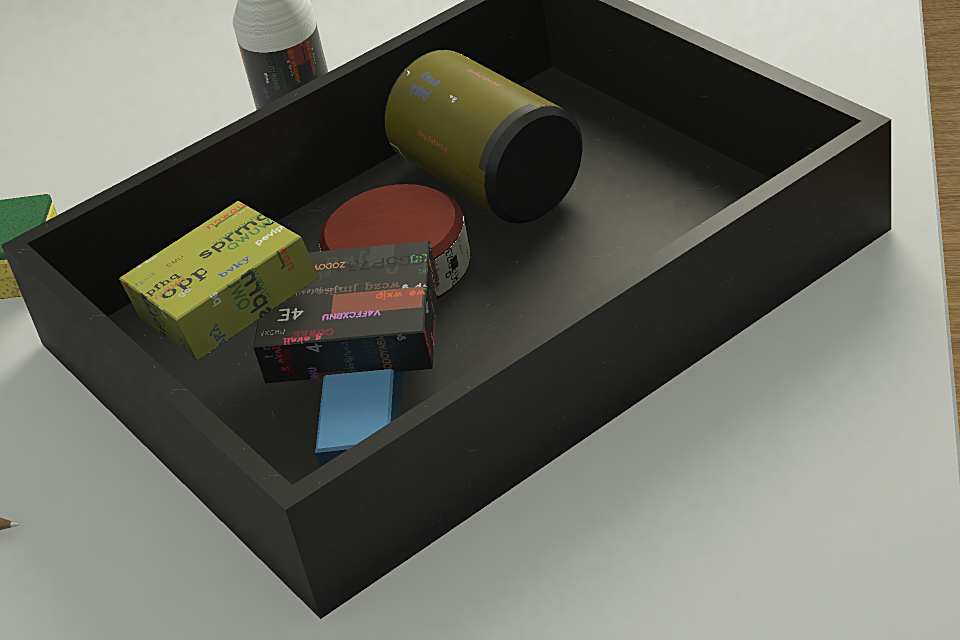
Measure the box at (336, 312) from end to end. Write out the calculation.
Real span ≈ 9.5 cm
Edge pixels: (258, 319), (435, 304)
Apparent span = √((435 - 258)² + (319 - 304)²) = 178 px
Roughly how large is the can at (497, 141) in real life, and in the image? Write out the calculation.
Real span ≈ 12.6 cm
Edge pixels: (397, 79), (570, 187)
Apparent span = √((570 - 397)² + (187 - 79)²) = 204 px
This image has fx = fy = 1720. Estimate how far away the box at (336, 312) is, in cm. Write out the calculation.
Depth = focal length · real span / apparent span = 1720 · 9.5 / 178 = 91.8 cm
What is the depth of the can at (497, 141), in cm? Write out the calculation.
Depth = focal length · real span / apparent span = 1720 · 12.6 / 204 = 106.2 cm
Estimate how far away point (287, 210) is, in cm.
107.7
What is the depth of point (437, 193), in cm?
101.1
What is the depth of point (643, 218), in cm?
101.9
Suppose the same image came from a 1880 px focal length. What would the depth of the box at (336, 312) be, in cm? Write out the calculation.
Depth = focal length · real span / apparent span = 1880 · 9.5 / 178 = 100.3 cm
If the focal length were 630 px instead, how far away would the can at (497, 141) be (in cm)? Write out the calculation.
Depth = focal length · real span / apparent span = 630 · 12.6 / 204 = 38.9 cm
